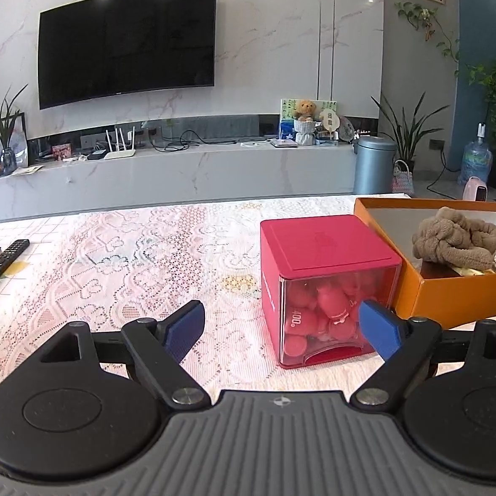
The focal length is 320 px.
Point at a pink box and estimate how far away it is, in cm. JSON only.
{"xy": [321, 265], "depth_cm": 26.9}
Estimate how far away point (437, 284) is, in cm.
24.9
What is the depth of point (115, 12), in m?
1.364
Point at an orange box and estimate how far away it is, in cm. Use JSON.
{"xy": [452, 301], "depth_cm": 26.0}
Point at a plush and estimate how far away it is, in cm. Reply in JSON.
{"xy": [447, 238], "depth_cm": 31.2}
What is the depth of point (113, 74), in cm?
154.1
